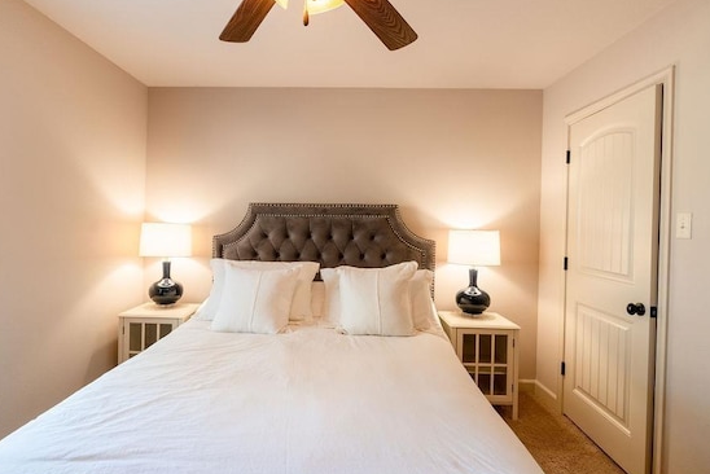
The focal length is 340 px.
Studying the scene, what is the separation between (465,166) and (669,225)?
54.5 inches

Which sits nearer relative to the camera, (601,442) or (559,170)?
(601,442)

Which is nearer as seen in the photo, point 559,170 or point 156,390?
point 156,390

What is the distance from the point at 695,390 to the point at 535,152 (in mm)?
1881

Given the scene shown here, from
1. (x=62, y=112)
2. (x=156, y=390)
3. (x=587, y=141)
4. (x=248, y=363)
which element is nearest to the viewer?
(x=156, y=390)

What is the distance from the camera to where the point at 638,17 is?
197cm

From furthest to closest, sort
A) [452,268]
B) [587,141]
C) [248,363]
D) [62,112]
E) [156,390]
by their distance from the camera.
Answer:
[452,268] > [587,141] > [62,112] > [248,363] > [156,390]

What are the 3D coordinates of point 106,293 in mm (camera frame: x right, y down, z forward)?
(-1879, 423, 2500)

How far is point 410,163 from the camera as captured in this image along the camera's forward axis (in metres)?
2.95

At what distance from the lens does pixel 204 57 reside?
2.35m

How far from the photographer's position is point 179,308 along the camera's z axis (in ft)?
8.87

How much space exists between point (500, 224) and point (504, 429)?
2022mm

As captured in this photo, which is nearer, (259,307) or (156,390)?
(156,390)

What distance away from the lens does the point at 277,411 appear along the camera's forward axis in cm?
124

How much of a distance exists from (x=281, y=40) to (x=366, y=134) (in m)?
1.04

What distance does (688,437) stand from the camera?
178 cm

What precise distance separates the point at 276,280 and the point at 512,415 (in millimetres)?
1961

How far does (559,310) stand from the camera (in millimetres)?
2749

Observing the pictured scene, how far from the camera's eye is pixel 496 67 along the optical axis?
2.55 m

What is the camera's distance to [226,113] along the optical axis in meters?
2.89

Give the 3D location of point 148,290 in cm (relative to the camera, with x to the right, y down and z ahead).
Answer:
(-178, 46, 286)

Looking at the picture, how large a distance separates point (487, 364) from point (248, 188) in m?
2.35

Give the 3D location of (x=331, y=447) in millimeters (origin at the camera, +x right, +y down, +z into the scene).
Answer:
(-77, 631, 1054)
